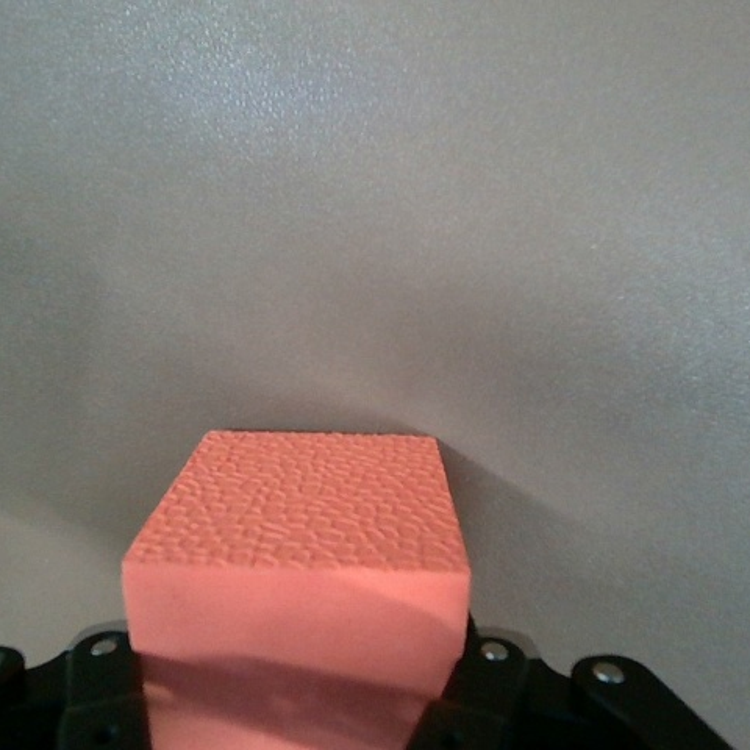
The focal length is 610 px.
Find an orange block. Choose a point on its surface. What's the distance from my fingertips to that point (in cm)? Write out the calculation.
Where the fingertips would meet: pixel (315, 610), depth: about 16.4 cm
Orange block: pixel (297, 571), depth: about 10.2 cm
Ahead = object depth - fingertip depth = 10.2 - 16.4 = -6.2 cm
Right of the fingertips: about 0.1 cm
Down from the fingertips: about -3.0 cm
Straight-line distance = sqrt(ahead^2 + right^2 + down^2) = sqrt((-6.2)^2 + 0.1^2 + (-3.0)^2) = 6.9 cm
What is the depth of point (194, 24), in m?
0.139
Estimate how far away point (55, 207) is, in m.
0.156
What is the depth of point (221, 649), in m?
0.109
